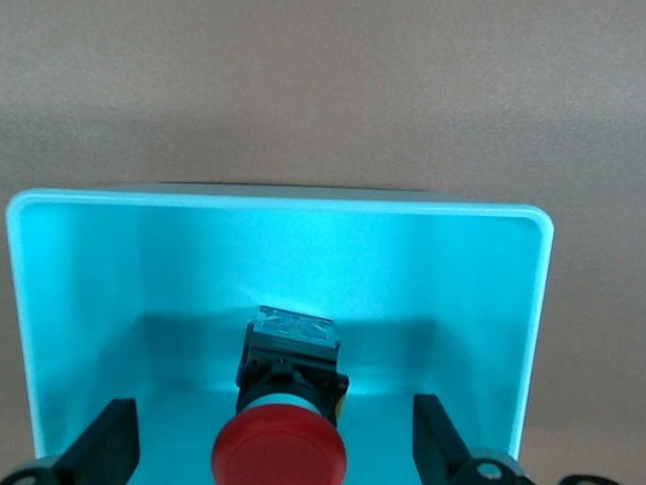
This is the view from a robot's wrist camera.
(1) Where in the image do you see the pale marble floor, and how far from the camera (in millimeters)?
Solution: I don't see any pale marble floor in this image.
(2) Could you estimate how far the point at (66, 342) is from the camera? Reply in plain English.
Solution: Measured from the camera, the point at (66, 342) is 144 mm away.
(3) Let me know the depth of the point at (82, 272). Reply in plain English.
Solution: The point at (82, 272) lies at roughly 151 mm from the camera.
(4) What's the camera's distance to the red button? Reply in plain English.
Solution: As far as I can tell, the red button is 126 mm from the camera.
